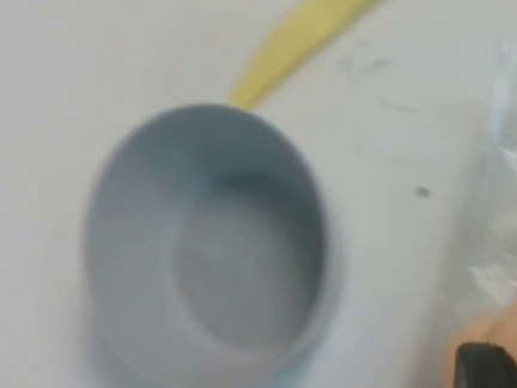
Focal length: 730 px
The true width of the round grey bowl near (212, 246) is 4.5 inches.
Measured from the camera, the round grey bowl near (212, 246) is 14.0 inches away.
